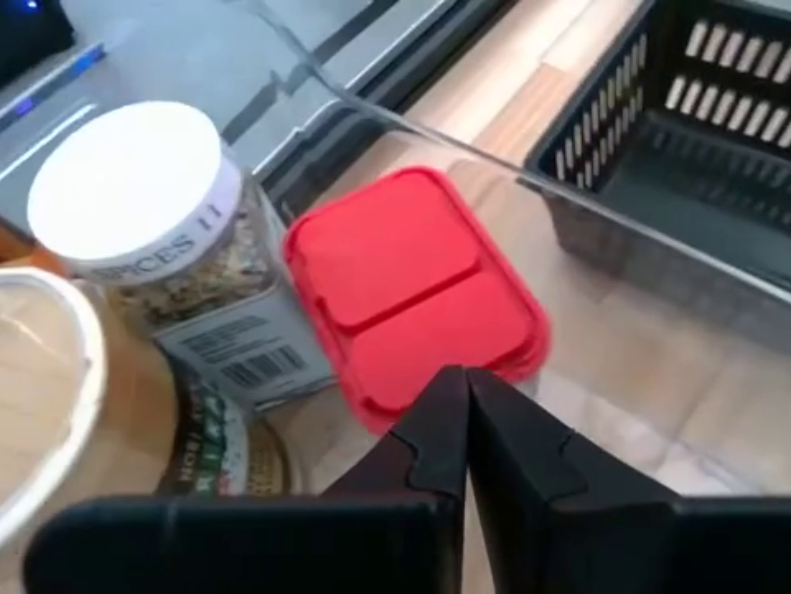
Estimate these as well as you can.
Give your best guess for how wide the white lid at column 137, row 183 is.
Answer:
42 mm
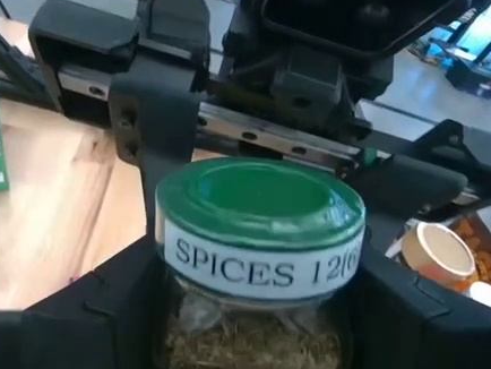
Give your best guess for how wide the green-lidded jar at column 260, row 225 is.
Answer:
41 mm
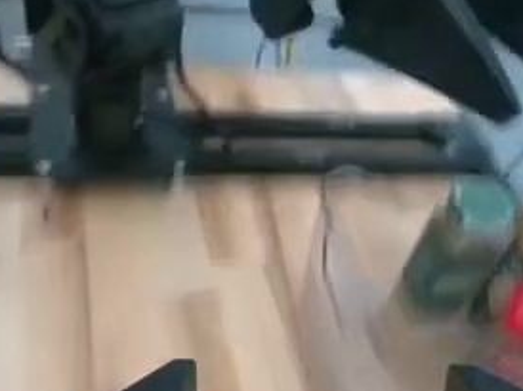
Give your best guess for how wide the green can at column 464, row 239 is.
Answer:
57 mm
